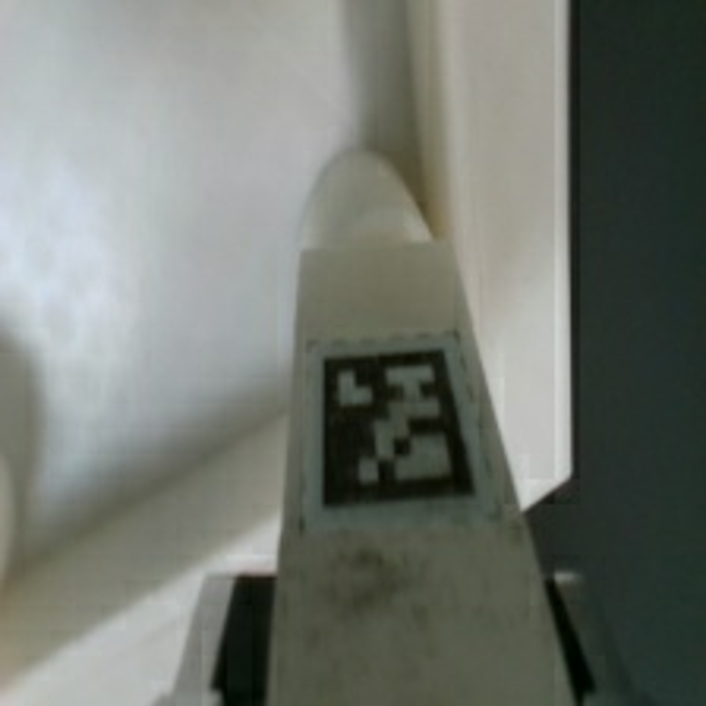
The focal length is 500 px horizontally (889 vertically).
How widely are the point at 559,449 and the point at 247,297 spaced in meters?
0.089

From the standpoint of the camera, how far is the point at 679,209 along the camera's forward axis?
157 millimetres

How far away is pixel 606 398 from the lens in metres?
0.172

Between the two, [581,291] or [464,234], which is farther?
[581,291]

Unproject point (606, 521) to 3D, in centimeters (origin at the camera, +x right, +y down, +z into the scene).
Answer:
(9.4, 3.7, 18.8)

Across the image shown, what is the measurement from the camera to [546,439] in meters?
0.135

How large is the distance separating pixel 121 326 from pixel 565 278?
4.55 inches

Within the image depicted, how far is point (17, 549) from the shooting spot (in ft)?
0.477

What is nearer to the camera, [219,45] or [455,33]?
[455,33]

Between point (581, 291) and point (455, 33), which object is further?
point (581, 291)

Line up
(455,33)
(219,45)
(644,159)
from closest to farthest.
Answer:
(455,33) → (219,45) → (644,159)

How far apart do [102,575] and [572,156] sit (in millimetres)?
151

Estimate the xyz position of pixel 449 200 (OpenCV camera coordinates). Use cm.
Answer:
(2.1, -1.9, 11.4)

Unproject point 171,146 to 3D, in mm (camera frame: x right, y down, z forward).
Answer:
(-47, -28, 126)

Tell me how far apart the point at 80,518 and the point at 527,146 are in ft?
0.448

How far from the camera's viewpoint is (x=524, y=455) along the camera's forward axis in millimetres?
135

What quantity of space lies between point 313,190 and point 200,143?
30mm

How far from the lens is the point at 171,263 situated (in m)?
0.133

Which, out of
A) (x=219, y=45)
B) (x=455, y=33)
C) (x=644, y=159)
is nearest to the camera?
(x=455, y=33)

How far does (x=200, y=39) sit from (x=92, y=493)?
0.081 metres

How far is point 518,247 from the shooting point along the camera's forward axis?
11.7 cm

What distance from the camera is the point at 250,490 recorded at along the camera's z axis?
0.140 m

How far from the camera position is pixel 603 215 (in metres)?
0.153
